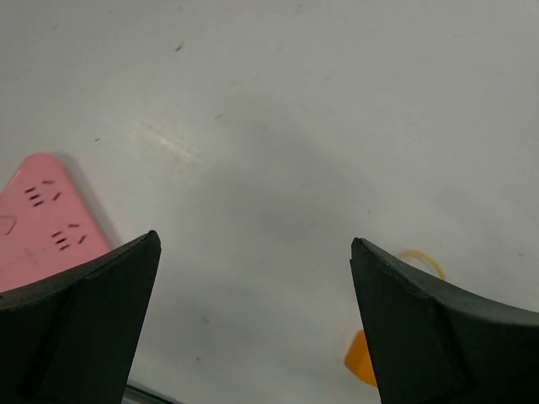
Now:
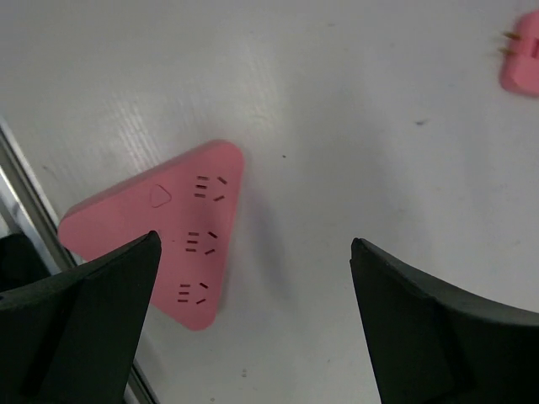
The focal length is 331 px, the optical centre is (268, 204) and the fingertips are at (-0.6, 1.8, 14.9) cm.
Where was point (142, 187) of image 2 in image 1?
out of view
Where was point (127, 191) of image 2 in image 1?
out of view
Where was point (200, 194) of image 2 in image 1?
[38, 203]
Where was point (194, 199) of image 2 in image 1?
[36, 209]
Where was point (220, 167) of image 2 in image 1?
[38, 174]
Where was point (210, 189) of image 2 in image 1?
[43, 194]
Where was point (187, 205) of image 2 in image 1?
[34, 217]
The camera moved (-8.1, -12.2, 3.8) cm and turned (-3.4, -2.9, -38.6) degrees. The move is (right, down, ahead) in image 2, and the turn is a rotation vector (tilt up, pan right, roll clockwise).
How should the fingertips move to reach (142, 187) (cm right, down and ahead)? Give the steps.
Match in image 1: out of view, so can't triangulate
Depth ≈ 22.2 cm
Right of the camera = (x − centre x) × depth ÷ focal length = (142 − 268) × 22.2 ÷ 331 = -8.5 cm
Down from the camera = (y − centre y) × depth ÷ focal length = (187 − 204) × 22.2 ÷ 331 = -1.1 cm
Offset = (right, down, depth) − fingertips = (-8.5, -1.1, 22.2) − (-0.6, 1.8, 14.9) = (-7.9, -2.9, 7.3) cm
Between the fingers? no
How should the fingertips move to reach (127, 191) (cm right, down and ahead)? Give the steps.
Match in image 1: out of view, so can't triangulate
Depth ≈ 22.0 cm
Right of the camera = (x − centre x) × depth ÷ focal length = (127 − 268) × 22.0 ÷ 331 = -9.4 cm
Down from the camera = (y − centre y) × depth ÷ focal length = (191 − 204) × 22.0 ÷ 331 = -0.9 cm
Offset = (right, down, depth) − fingertips = (-9.4, -0.9, 22.0) − (-0.6, 1.8, 14.9) = (-8.8, -2.7, 7.1) cm
Between the fingers? no
